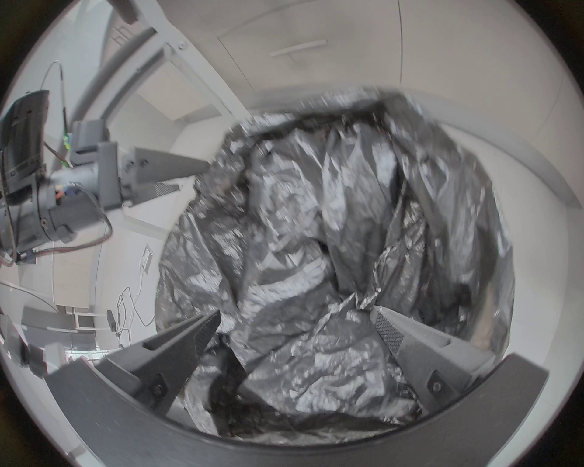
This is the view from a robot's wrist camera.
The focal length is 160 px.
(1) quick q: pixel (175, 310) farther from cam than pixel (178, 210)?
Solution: no
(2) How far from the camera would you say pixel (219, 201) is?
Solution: The camera is 116 mm from pixel (219, 201).
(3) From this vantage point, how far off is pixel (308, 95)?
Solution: About 434 mm.
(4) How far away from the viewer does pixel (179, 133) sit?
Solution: 831 mm.
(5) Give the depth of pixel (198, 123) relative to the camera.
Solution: Somewhere near 761 mm.
